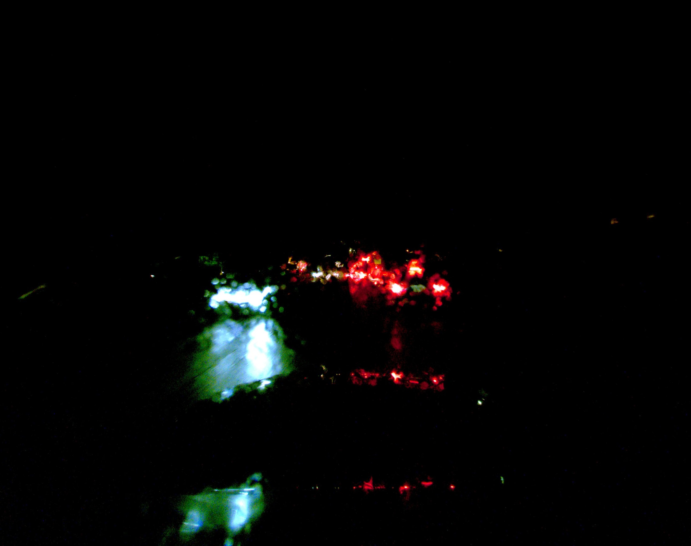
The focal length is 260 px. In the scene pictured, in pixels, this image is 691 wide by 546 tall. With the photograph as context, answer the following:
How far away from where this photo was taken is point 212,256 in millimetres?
50268

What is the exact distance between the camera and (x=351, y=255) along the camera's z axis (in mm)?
64333

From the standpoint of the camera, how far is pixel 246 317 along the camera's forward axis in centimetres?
1038

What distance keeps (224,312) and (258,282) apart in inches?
116

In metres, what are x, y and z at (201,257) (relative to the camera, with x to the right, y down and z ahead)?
(-28.36, -2.61, 49.21)

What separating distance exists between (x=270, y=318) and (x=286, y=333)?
7.12 feet

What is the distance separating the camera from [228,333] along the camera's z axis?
6717 millimetres

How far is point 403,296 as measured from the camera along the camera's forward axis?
9.26 metres

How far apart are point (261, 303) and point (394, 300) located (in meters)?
5.44

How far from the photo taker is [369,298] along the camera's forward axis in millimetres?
14534

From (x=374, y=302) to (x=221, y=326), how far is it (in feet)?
23.4

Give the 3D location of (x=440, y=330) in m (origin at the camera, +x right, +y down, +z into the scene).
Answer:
(2.32, 1.51, 6.69)

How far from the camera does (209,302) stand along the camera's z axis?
13613mm

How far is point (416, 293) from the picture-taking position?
9.27 metres

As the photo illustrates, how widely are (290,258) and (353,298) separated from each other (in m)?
46.7

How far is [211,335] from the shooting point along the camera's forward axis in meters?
6.44

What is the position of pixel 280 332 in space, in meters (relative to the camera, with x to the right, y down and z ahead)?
(-1.82, 1.58, 6.75)
